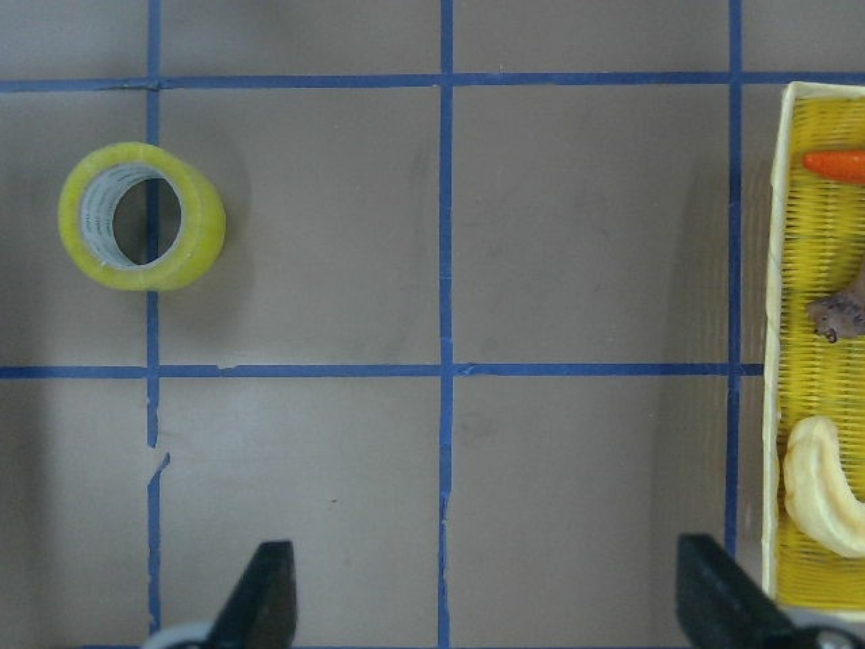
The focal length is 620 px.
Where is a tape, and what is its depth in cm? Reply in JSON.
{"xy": [112, 169], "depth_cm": 47.2}
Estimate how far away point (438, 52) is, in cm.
50.9
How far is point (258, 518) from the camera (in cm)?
52.2
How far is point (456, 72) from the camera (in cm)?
51.0
